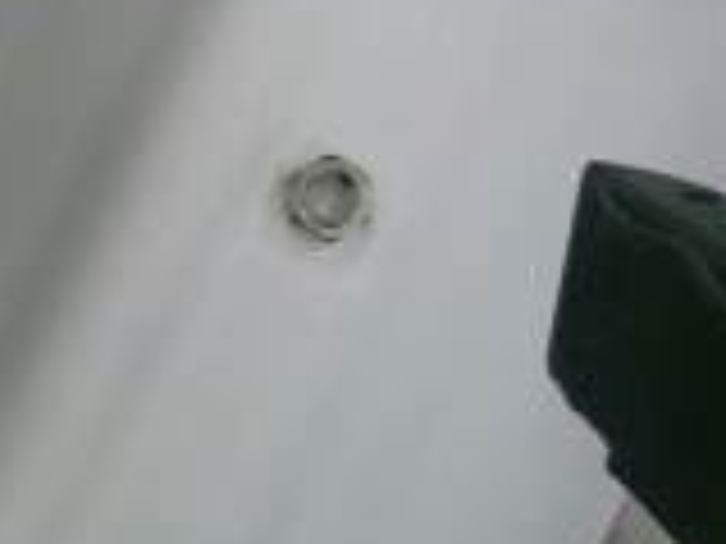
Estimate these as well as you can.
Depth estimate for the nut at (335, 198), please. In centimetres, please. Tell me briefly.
27.4 centimeters from the camera.
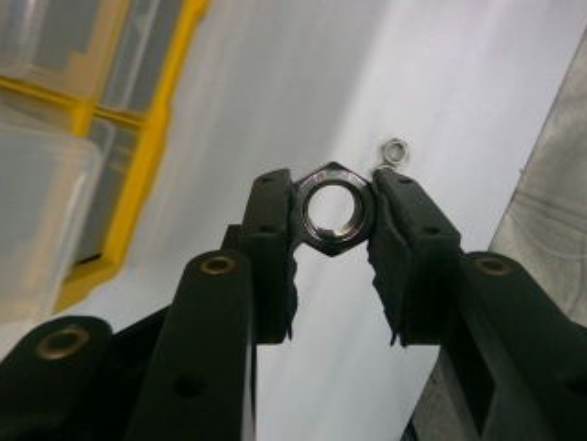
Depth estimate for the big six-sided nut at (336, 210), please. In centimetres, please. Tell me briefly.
35.7 centimeters from the camera.
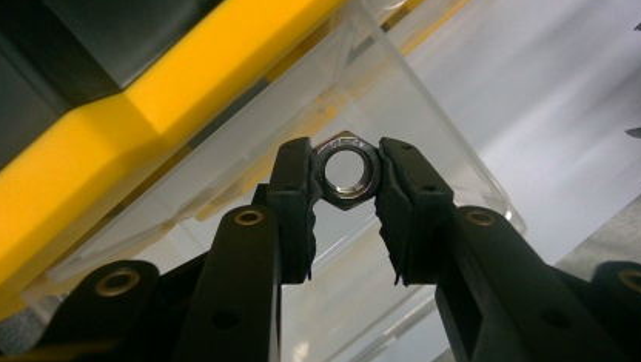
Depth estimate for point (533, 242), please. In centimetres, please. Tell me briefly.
39.5 centimeters from the camera.
